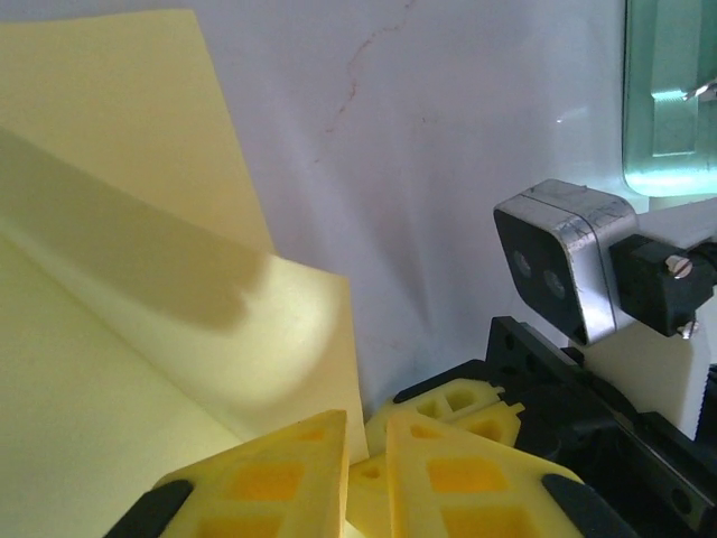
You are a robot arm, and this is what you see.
**Question:** If you measured straight from pixel (292,464) to pixel (635,124) with a ruler, what would you get? Reply in plain English.
**Answer:** ~19 inches

**Question:** In this picture, how far from the camera is pixel (292,464)? Reply in plain English.
**Answer:** It's roughly 3 inches from the lens.

**Question:** Range to pixel (635,124)? Reply in plain English.
**Answer:** Depth: 17 inches.

**Question:** Along the viewing direction, how far away is pixel (324,166)? Reply in plain English.
**Answer:** Maybe 6 inches.

